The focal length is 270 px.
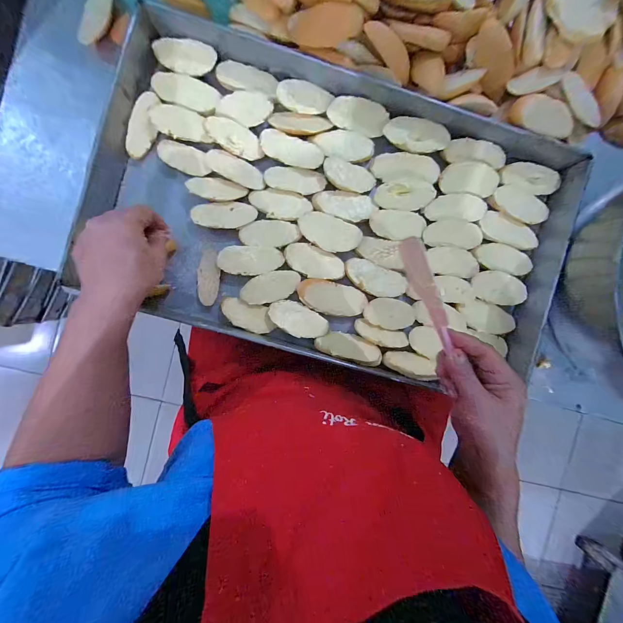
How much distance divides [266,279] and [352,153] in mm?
213

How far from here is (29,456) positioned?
0.236m

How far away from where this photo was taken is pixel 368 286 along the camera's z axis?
38.9 centimetres

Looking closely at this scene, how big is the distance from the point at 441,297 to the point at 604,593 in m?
1.633

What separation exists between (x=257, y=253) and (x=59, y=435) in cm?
27.9

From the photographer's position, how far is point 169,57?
1.182ft

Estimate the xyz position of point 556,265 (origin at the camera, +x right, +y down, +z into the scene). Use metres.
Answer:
(0.329, -0.062, 0.370)

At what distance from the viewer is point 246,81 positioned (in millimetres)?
366

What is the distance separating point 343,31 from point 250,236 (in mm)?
273

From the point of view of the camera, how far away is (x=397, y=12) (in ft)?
1.140

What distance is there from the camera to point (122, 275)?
0.265 meters

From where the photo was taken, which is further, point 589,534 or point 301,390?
point 589,534

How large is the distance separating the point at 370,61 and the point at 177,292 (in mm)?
390

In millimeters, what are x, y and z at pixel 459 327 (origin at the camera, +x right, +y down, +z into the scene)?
(212, 23, 394)

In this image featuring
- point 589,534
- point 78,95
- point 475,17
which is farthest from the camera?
point 589,534

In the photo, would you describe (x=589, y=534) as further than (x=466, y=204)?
Yes

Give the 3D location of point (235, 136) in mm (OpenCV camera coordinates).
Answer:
(-102, -236, 369)

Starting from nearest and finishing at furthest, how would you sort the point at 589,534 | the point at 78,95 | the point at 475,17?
the point at 475,17 → the point at 78,95 → the point at 589,534

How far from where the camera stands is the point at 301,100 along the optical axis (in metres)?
0.372

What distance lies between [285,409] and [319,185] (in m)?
0.320

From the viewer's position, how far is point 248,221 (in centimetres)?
37.7

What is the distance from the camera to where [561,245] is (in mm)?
367
